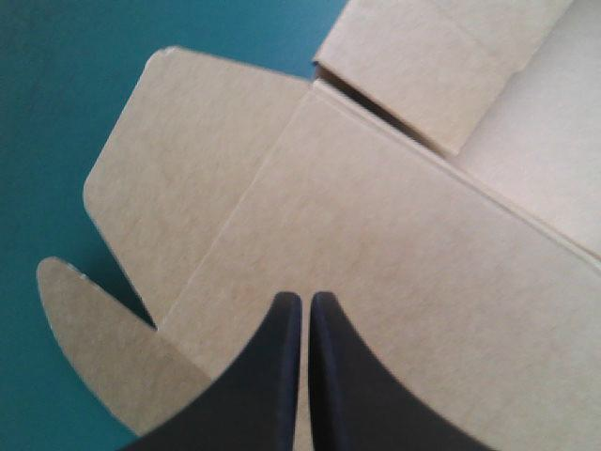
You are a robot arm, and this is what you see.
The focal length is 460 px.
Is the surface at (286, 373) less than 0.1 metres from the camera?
yes
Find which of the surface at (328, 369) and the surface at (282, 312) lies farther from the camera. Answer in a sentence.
The surface at (282, 312) lies farther out.
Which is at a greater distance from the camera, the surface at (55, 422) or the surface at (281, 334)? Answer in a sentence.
The surface at (55, 422) is more distant.
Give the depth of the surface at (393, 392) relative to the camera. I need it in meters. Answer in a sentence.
I'd say 0.076 metres.
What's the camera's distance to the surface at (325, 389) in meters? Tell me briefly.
Estimated at 0.081 metres.
